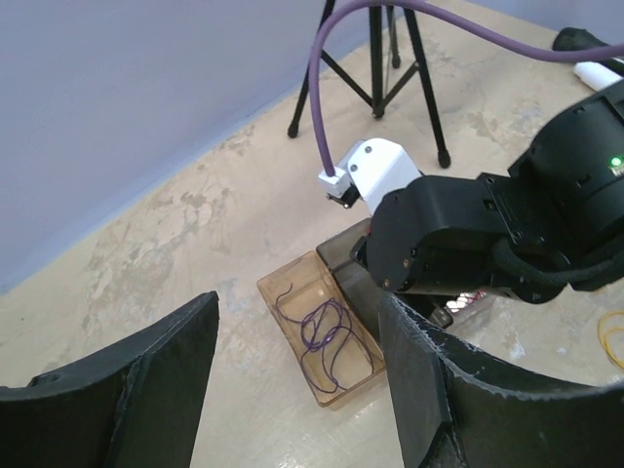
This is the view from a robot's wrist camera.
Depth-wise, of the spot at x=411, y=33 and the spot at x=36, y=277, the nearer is the spot at x=411, y=33.
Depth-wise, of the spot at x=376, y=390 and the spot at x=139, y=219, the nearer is the spot at x=376, y=390.
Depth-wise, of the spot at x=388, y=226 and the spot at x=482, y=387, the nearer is the spot at x=482, y=387.
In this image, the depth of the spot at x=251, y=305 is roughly 50.4 cm.
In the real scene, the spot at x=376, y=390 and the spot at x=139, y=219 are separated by 45.0 cm, point to point.
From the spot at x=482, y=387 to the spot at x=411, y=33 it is 49.3 cm.
